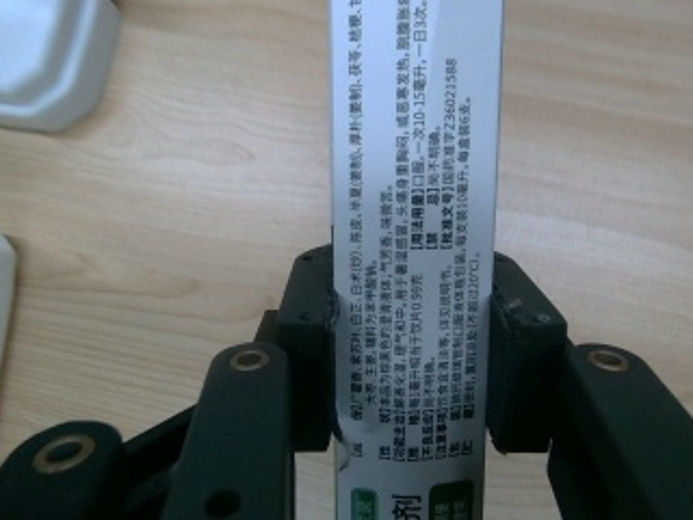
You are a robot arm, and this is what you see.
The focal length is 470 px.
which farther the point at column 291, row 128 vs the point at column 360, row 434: the point at column 291, row 128
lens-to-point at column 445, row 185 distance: 8.2 centimeters
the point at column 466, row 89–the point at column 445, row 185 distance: 1.7 centimeters
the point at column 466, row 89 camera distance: 8.0 centimeters
